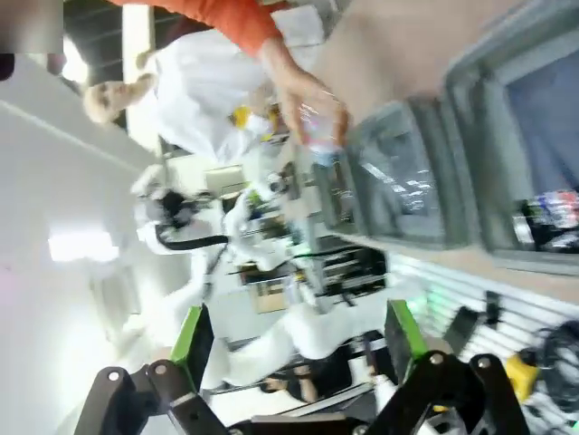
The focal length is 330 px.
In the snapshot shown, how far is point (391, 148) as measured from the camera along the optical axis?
625 millimetres

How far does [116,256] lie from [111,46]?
4401 millimetres

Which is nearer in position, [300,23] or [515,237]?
[515,237]

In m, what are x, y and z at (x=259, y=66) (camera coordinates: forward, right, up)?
(1.029, -0.106, 0.540)

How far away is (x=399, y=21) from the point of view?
0.481 m

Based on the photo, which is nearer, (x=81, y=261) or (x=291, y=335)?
(x=291, y=335)

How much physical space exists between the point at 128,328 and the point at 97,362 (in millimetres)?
730

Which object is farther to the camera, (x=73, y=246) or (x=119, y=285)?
(x=119, y=285)

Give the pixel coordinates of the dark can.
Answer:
(552,213)

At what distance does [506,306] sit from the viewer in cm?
54.6

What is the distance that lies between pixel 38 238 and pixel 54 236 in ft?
0.681

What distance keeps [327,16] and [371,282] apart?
6.149 ft

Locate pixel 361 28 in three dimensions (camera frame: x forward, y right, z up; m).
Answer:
(0.626, 0.160, 0.436)

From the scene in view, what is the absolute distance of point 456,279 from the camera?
0.721 meters

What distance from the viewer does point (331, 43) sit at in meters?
0.811

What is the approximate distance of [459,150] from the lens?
0.327m

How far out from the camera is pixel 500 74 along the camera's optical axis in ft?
0.962

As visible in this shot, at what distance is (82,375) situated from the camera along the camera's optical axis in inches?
71.77
